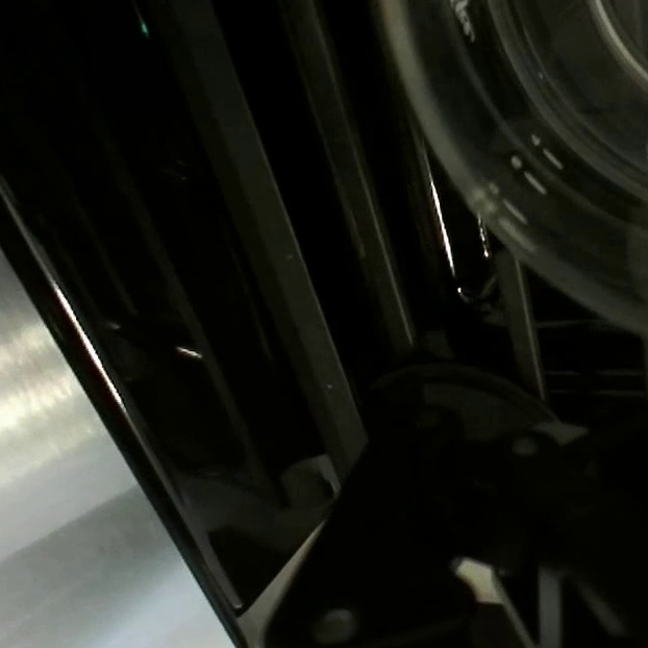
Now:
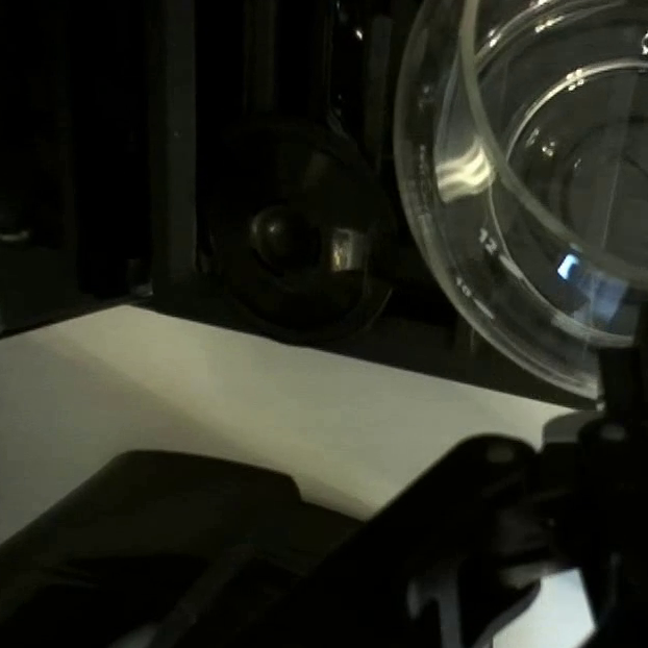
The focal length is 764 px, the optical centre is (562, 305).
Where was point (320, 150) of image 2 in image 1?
[475, 385]
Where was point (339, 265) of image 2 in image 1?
hidden
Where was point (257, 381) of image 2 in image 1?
hidden
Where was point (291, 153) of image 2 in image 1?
[446, 391]
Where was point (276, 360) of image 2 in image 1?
hidden
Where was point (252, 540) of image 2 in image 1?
out of view
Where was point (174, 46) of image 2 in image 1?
[297, 306]
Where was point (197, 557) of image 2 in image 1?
out of view
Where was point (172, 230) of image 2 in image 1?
[349, 456]
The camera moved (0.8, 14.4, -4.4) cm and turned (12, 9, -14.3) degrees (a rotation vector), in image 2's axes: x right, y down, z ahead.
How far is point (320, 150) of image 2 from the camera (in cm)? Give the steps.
In image 1: (475, 385)
Lens distortion: small
Corrected for the turn = (475, 385) rotated by (-12, -9, 14.3) degrees = (305, 515)
Disparity in y = 515 − 150 = 365 px
Pixels from centre = 515 − 305 = 210 px
Depth = (focal length × move down − pixels from centre × move ahead) ÷ disparity = (764 × 14.4 − 210 × (-4.4)) ÷ 365 = (11001.6 − (-924)) ÷ 365 = 11925.6 ÷ 365 = 32.7 cm
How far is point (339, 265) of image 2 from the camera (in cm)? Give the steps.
In image 1: hidden, so can't triangulate
Depth by eye ≈ 33.9 cm
